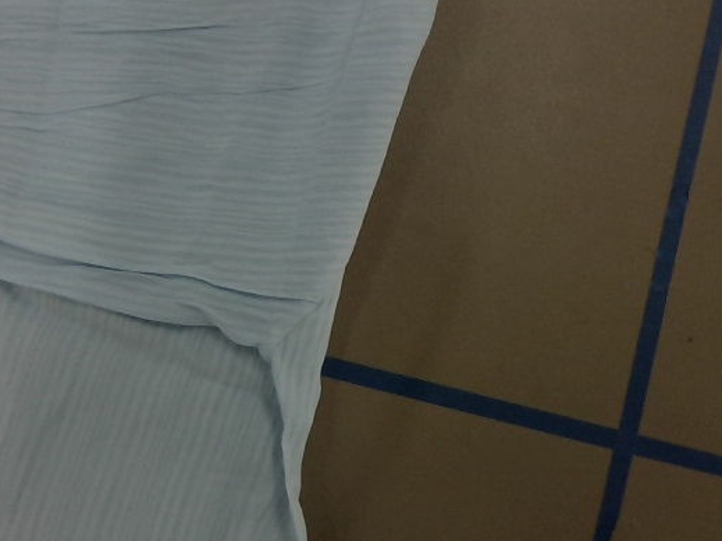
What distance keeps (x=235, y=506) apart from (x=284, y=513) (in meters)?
0.02

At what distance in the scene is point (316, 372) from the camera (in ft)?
0.99

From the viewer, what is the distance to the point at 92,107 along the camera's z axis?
1.020 feet

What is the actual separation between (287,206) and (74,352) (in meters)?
0.12

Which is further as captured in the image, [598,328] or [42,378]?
[598,328]

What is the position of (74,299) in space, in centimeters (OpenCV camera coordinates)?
(-13.4, 1.4, 30.2)

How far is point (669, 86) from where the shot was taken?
1.086ft

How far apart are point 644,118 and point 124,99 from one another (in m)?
0.26

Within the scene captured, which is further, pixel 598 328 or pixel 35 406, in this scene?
pixel 598 328

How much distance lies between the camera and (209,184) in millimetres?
310

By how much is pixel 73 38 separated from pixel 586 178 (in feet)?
0.87

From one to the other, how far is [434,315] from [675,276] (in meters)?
0.12

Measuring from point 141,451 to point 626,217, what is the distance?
10.26 inches

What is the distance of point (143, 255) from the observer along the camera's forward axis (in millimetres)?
305

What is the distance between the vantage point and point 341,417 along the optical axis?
1.005ft

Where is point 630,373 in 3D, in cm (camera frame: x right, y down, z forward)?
(13.2, 5.0, 31.6)

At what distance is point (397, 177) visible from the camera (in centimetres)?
31.8

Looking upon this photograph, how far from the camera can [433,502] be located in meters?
0.30

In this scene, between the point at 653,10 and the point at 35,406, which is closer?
the point at 35,406

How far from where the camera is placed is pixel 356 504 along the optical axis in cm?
30.3

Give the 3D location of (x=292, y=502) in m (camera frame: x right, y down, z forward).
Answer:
(-0.031, 0.106, 0.295)
